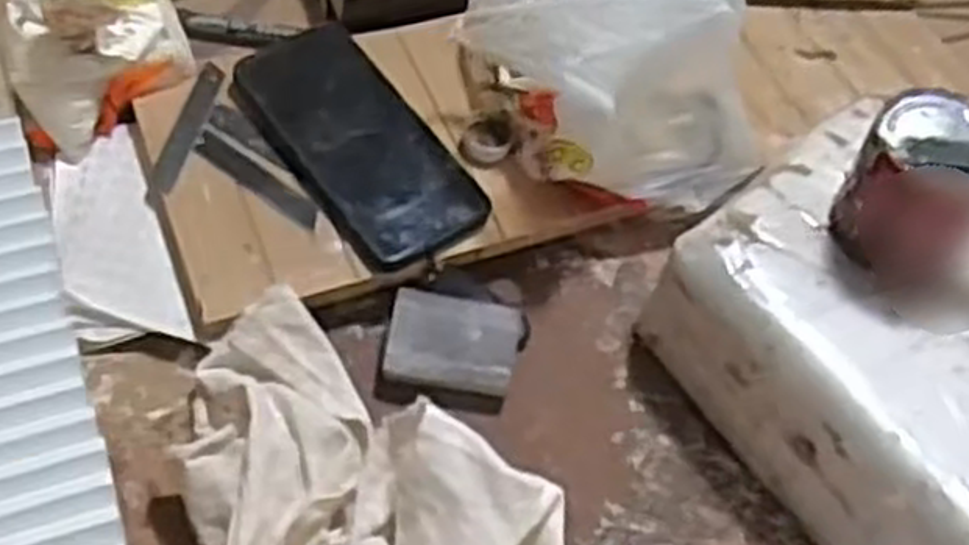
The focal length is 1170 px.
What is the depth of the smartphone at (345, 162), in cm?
69.9
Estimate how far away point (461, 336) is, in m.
0.623
